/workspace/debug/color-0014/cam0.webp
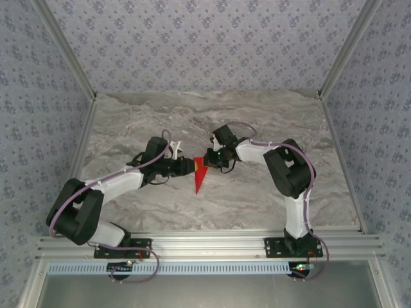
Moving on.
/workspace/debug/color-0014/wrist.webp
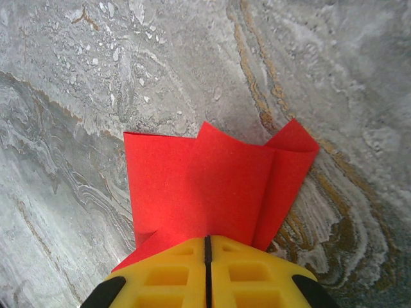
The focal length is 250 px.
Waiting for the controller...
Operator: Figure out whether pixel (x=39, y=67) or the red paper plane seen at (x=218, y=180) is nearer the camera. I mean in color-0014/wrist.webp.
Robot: the red paper plane seen at (x=218, y=180)
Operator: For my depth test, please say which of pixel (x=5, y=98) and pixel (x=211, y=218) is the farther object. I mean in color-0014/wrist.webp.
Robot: pixel (x=5, y=98)
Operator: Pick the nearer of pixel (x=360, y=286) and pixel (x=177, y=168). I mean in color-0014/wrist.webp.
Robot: pixel (x=360, y=286)
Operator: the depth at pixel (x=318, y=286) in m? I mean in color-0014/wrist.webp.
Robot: around 0.058 meters
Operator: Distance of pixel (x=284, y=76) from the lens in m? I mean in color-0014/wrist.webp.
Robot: around 0.067 meters
